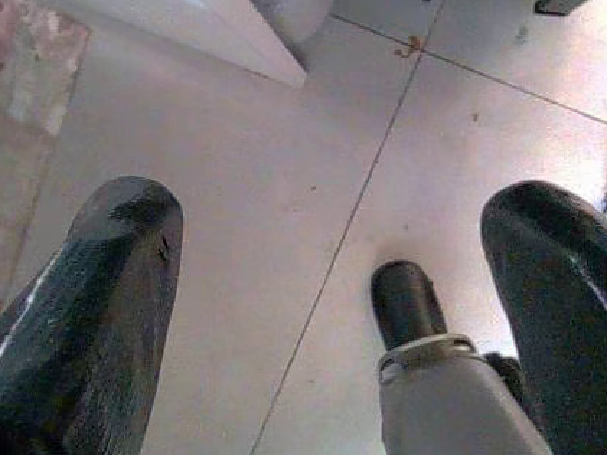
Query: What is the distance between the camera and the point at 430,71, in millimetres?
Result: 640
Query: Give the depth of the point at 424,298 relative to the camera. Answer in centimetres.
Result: 63.0
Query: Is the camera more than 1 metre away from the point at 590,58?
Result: no
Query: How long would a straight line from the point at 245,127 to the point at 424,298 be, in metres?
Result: 0.274
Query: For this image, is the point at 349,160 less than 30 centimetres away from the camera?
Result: no
